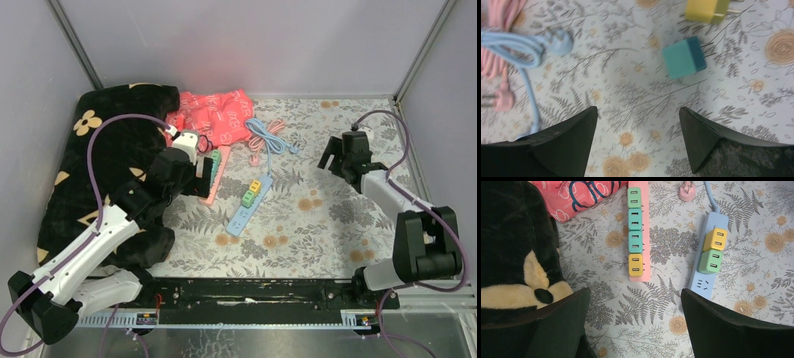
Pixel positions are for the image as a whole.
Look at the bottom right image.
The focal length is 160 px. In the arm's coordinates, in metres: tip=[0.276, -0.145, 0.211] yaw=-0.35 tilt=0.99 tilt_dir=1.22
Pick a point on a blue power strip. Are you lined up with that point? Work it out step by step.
Blue power strip: pixel (702, 284)
Going straight down, the gripper lands at: (637, 290)
Gap right in the picture ≈ 0.134 m
Gap up in the picture ≈ 0.013 m
Picture right, in the arm's axes = (cos(yaw), sin(yaw)) = (cos(-0.35), sin(-0.35)) = (0.939, -0.343)
Picture up, in the arm's axes = (-sin(yaw), cos(yaw)) = (0.343, 0.939)
Move = gap right × picture right + gap up × picture up = 0.134 × (0.939, -0.343) + 0.013 × (0.343, 0.939) = (0.130, -0.034) m
New position = tip + move = (0.276, -0.145) + (0.130, -0.034) = (0.406, -0.179) m
Distance to move = √(0.130² + (-0.034)²) = 0.134 m
Lined up (within 0.02 m)? 0.134 ≥ 0.02, so no
